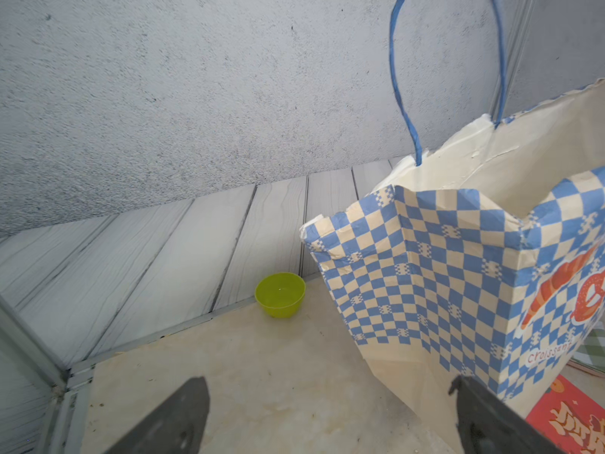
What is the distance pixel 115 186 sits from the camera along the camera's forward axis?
43.5cm

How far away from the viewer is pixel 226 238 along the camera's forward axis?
1.722 feet

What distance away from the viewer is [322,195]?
0.604 m

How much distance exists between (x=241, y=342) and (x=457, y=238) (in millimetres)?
458

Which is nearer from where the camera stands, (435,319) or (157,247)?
(435,319)

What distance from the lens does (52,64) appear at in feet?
1.128

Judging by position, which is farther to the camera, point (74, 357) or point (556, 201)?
point (74, 357)

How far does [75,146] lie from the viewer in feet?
1.288

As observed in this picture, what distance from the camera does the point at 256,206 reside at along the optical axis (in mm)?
539

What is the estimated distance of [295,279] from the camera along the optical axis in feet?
1.841

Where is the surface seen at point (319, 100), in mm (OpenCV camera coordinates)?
(38, -240, 532)

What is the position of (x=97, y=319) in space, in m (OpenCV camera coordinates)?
(-0.343, 0.148, 0.449)

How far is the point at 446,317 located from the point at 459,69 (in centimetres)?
71.6

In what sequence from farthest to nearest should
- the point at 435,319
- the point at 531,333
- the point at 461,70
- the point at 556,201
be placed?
the point at 461,70, the point at 435,319, the point at 531,333, the point at 556,201

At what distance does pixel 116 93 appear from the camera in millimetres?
383

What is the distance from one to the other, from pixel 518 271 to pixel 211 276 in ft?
1.674

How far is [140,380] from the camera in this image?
0.446 meters

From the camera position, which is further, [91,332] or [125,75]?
[91,332]

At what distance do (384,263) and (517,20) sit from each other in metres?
0.852

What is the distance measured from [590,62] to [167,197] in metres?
0.969

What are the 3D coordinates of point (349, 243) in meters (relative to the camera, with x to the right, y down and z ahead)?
(0.035, 0.012, 0.179)

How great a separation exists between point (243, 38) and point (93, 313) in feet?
1.595

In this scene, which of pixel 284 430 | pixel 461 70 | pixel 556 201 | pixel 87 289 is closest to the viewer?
pixel 556 201
